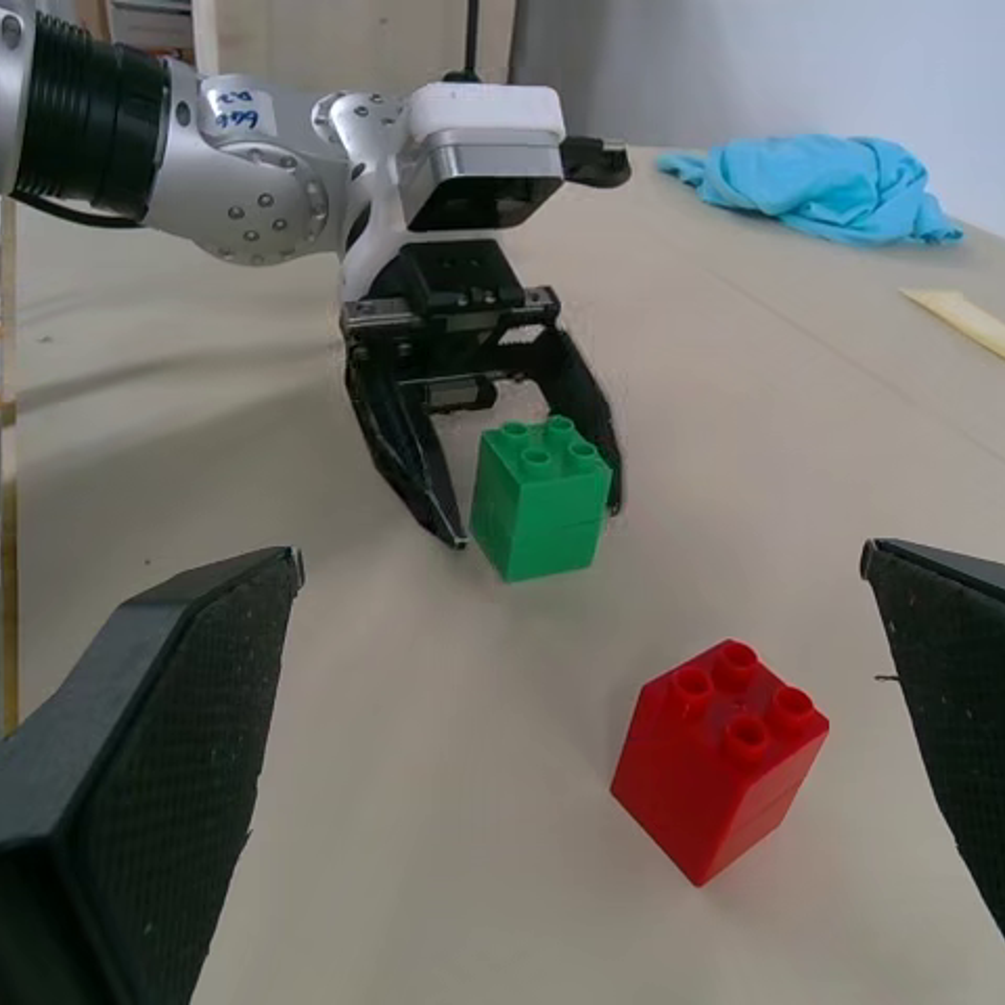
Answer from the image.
Guess how far the red cube @ <721, 748> is from the lens.
(1) 27.2 cm
(2) 6.3 cm
(3) 16.7 cm
(4) 10.2 cm
(3)

More than 2 cm wide: is that true of the green cube @ <541, 497>?
(1) Yes
(2) No
(1)

how far away is the green cube @ <541, 497> from the camera in this shot
(1) 74.5 cm
(2) 13.5 cm
(3) 42.2 cm
(4) 23.9 cm
(4)

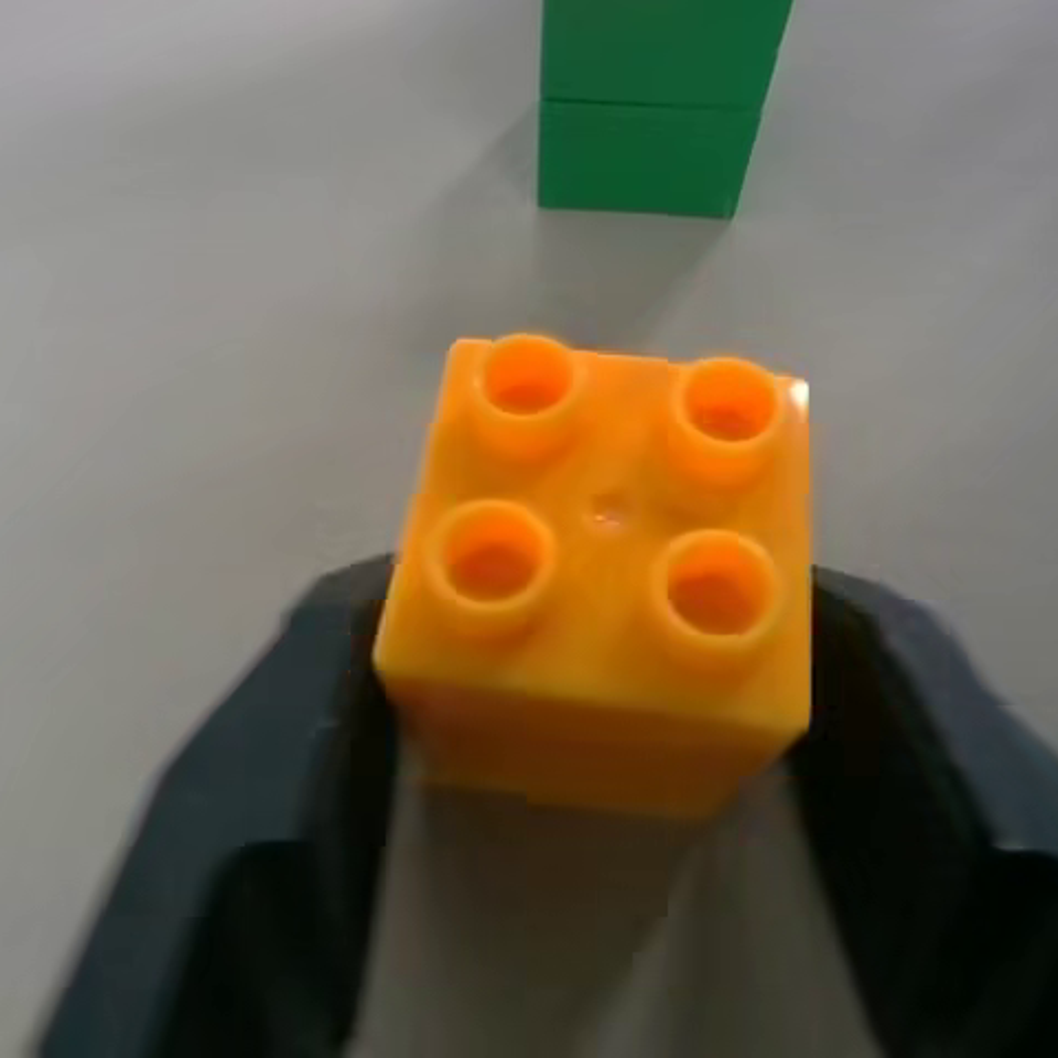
Guess how far the green cube @ <611, 155> is from the lens.
(1) 12.8 cm
(2) 22.9 cm
(1)

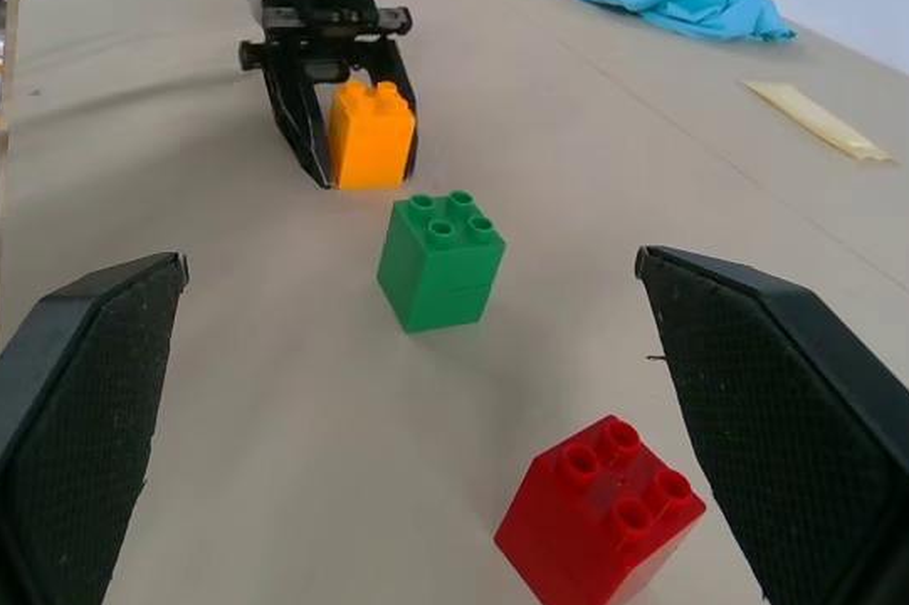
Guess how far the red cube @ <598, 515> is from the lens.
(1) 14.8 cm
(2) 22.6 cm
(1)

